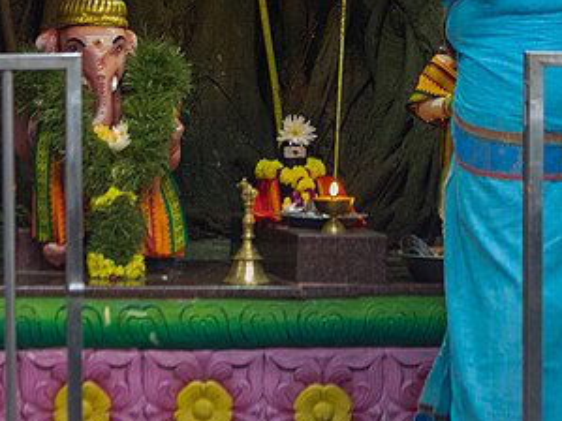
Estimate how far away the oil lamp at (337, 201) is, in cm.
625.4
